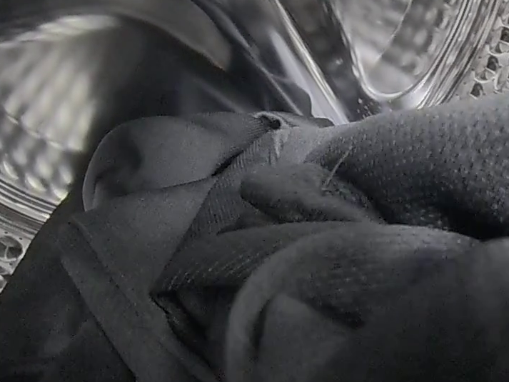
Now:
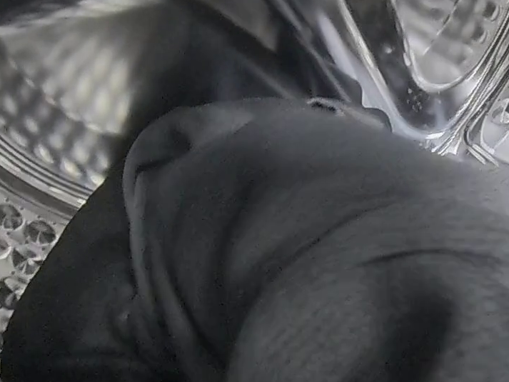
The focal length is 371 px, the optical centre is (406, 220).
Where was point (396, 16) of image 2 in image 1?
[342, 30]
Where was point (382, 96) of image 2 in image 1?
[331, 106]
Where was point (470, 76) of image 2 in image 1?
[420, 84]
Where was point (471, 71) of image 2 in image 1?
[420, 79]
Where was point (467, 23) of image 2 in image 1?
[418, 32]
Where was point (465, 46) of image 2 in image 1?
[415, 54]
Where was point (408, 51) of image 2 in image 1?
[357, 63]
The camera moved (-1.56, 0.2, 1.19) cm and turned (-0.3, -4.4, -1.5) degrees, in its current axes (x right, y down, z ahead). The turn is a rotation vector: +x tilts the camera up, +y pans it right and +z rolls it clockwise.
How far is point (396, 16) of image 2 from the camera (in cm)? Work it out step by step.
In image 1: (342, 30)
Lens distortion: too large to triangulate
Depth ~ 26.3 cm
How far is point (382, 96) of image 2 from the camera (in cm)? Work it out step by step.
In image 1: (331, 106)
Lens distortion: small
Without the rotation = (331, 106) rotated by (0.3, 4.4, 1.5) degrees = (363, 104)
Parallax in x = 363 - 382 = -19 px
Pixels from centre = 363 - 406 = -43 px
Depth = (focal length * move right - pixels from centre * move ahead) / parallax = (371 * (-1.56) - (-43) * 1.19) / (-19) = (-578.76 - (-51.17)) / (-19) = -527.59 / (-19) = 27.8 cm
